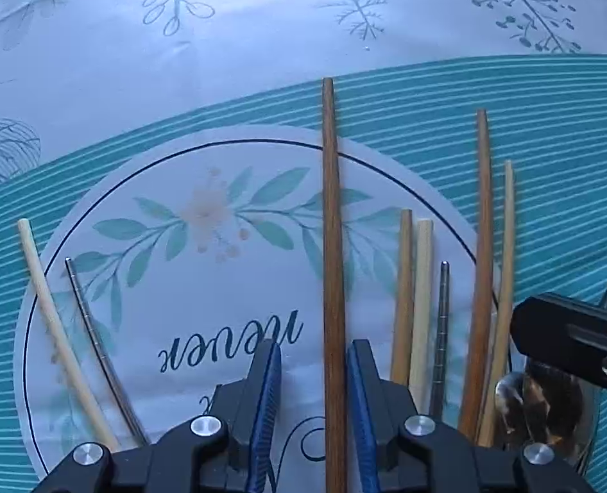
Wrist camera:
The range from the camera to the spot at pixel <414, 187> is 142 mm.
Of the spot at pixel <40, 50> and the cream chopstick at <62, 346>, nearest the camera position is the cream chopstick at <62, 346>.
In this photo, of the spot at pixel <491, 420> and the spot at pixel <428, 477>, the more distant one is the spot at pixel <491, 420>.
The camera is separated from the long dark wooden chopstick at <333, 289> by 132 mm.
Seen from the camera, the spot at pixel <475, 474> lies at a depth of 61 mm.
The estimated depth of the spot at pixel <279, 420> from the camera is 127 mm.
